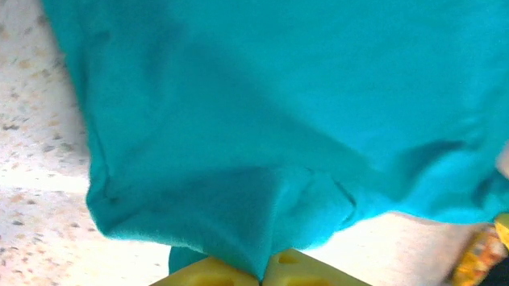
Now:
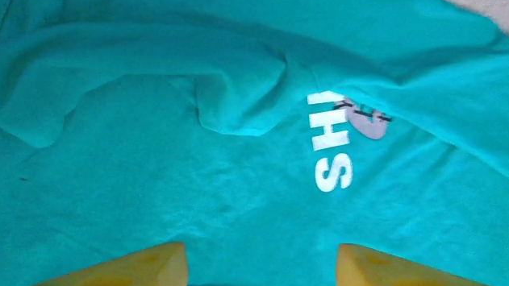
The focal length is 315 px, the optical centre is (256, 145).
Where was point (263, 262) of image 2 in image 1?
[344, 48]
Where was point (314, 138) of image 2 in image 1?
out of view
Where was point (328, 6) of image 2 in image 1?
out of view
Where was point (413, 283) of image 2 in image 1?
on the gripper
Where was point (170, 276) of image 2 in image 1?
on the gripper
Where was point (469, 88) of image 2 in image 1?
out of view
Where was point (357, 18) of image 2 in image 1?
out of view
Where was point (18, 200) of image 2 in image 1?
out of view
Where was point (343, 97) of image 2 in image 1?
out of view
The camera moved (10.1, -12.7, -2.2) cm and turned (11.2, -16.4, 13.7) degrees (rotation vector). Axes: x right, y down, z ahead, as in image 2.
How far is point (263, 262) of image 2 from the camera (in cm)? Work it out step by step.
Match in image 1: (344, 48)
Lens distortion: small
With the camera's turn undone = (344, 48) rotated by (-11.2, 16.4, -13.7) degrees = (423, 75)
Shift in y = 75 − 262 = -187 px
Pixels from centre = 75 − 145 = -70 px
Depth = (focal length × move down − pixels from centre × move ahead) ÷ shift = (315 × (-12.7) − (-70) × (-2.2)) ÷ (-187) = (-4000.5 − 154) ÷ (-187) = -4154.5 ÷ (-187) = 22.2 cm
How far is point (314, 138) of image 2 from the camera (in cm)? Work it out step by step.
Match in image 1: out of view, so can't triangulate
Depth by eye ≈ 22.8 cm
